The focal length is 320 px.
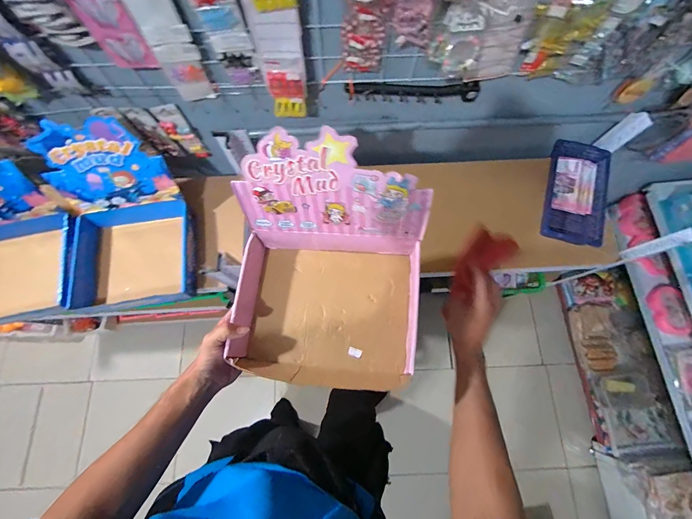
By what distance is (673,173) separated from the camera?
0.937 meters

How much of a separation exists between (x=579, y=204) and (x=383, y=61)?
1.900ft

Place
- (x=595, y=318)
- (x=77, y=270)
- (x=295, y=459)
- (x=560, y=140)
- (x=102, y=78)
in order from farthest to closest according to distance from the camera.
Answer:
1. (x=595, y=318)
2. (x=560, y=140)
3. (x=77, y=270)
4. (x=102, y=78)
5. (x=295, y=459)

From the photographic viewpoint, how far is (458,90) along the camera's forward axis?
0.605 meters

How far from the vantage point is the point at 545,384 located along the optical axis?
1331 millimetres

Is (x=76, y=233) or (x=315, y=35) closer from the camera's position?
(x=315, y=35)

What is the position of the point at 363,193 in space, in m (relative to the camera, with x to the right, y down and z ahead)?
(0.025, -0.091, 0.434)

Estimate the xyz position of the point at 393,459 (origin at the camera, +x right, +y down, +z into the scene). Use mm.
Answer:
(189, 794, 1251)

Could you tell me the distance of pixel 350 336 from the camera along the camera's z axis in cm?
51.6

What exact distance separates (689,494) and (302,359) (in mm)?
1419

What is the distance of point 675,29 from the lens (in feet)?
1.583

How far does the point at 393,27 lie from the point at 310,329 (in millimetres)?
493

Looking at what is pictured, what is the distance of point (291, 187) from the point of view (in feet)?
1.440

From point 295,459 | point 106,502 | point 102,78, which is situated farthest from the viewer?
point 102,78

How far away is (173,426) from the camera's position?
0.441m

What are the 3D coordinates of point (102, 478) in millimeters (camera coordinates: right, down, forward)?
(-303, 273, 393)

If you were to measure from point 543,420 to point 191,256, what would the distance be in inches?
58.56

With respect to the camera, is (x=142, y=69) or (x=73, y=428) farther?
(x=73, y=428)

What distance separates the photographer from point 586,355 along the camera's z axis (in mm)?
1222

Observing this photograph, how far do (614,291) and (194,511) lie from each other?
5.044 feet

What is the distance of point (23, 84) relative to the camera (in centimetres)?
52.2

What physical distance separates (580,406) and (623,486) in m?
0.261

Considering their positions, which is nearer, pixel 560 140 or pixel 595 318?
pixel 560 140
